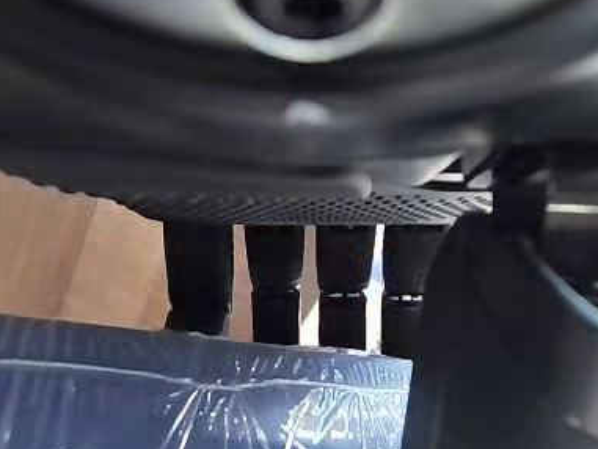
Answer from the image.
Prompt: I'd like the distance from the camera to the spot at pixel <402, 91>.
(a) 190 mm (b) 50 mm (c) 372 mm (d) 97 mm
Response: (b) 50 mm

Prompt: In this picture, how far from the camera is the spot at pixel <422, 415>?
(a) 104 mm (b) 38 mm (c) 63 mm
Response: (c) 63 mm

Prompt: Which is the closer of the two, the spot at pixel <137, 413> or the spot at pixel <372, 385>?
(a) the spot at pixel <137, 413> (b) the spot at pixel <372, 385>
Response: (a) the spot at pixel <137, 413>

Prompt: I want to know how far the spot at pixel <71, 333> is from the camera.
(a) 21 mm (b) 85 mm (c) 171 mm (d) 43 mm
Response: (b) 85 mm

